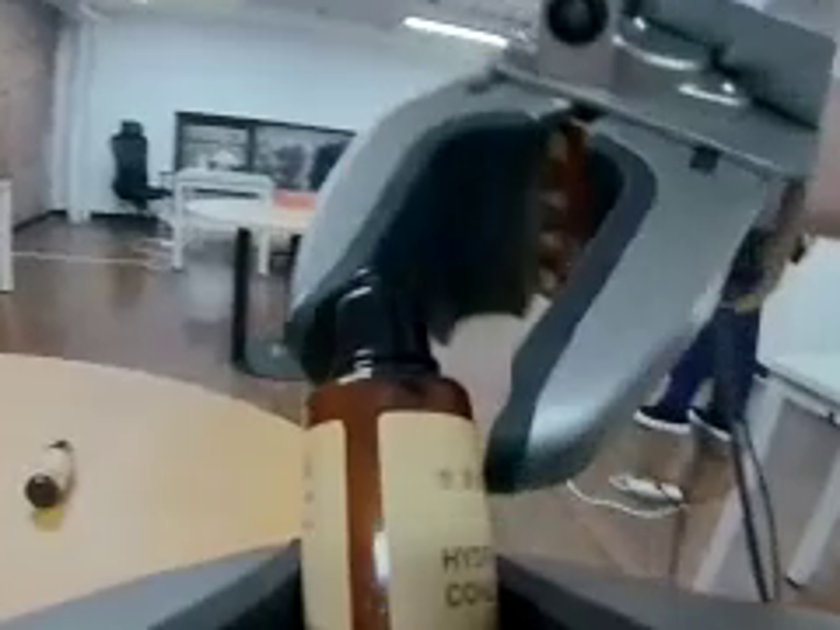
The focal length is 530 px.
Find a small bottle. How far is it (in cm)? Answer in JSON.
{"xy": [397, 540], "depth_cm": 7.5}
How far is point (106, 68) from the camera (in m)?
5.098
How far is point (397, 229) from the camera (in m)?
0.131
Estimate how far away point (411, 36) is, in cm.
566.1
